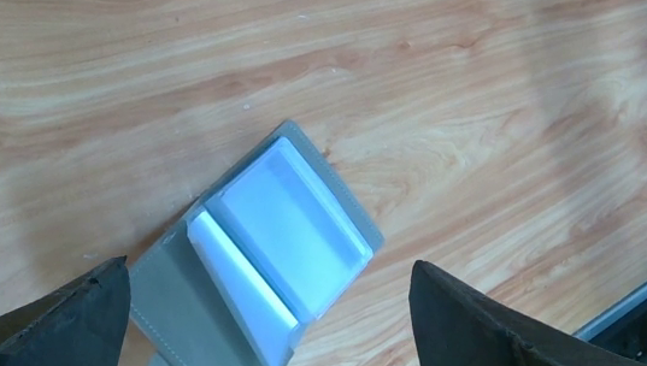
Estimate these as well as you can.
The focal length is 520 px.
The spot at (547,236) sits 43.6 cm from the camera.
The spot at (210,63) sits 31.0 cm from the camera.
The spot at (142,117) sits 28.7 cm from the camera.
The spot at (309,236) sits 31.1 cm from the camera.
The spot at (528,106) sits 43.9 cm from the camera.
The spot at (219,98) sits 31.1 cm from the camera.
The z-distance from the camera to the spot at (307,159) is 32.7 cm.
